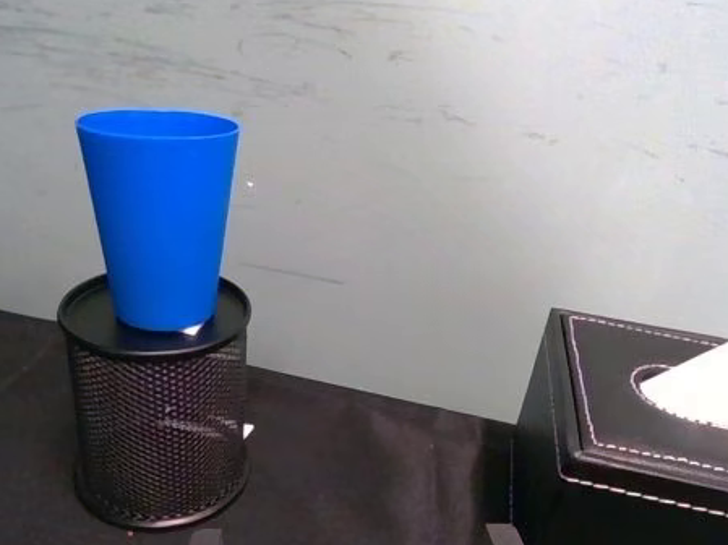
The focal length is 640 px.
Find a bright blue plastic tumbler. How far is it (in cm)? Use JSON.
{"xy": [158, 166], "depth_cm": 22.6}
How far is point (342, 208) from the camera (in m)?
0.635
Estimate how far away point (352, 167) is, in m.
0.613
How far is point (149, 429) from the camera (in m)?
0.269
